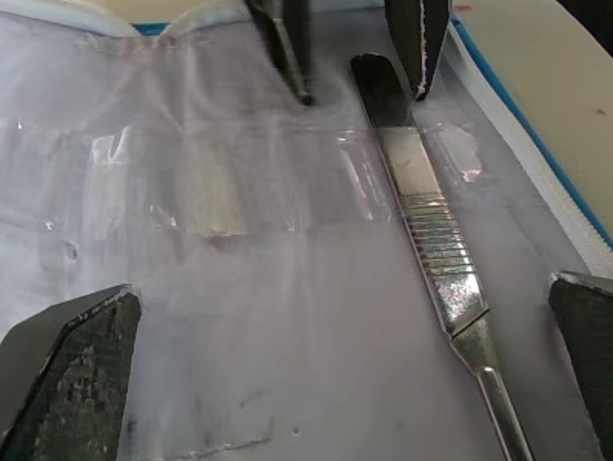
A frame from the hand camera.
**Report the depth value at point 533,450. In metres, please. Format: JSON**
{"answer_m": 0.088}

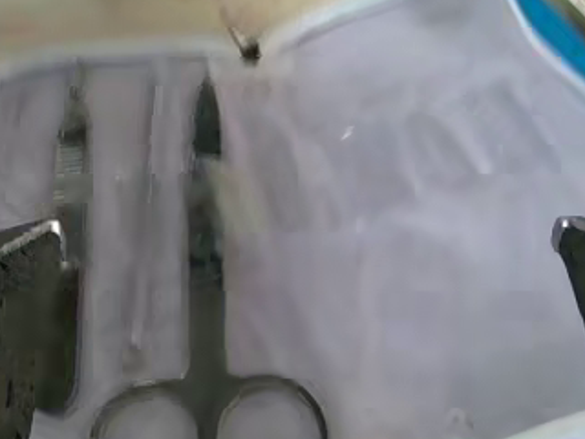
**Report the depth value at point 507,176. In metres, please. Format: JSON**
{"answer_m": 0.184}

